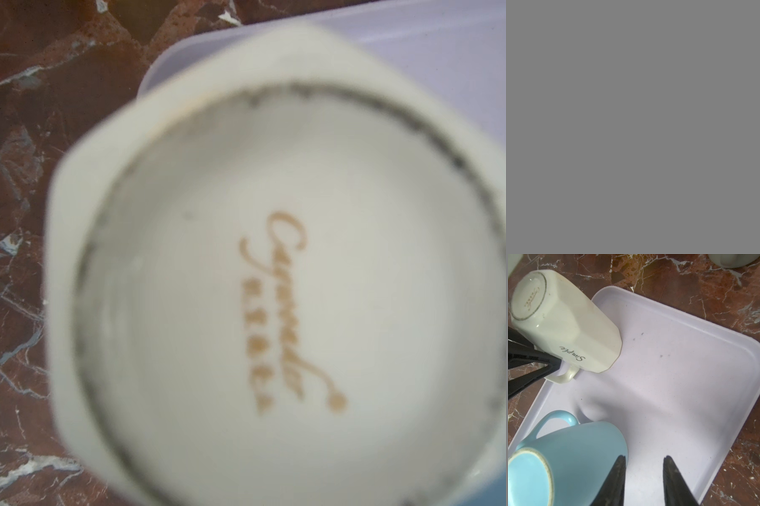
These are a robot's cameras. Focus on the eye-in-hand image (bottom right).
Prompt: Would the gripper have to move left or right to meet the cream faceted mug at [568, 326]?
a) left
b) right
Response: a

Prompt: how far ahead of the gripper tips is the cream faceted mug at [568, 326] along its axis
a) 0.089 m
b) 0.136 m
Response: a

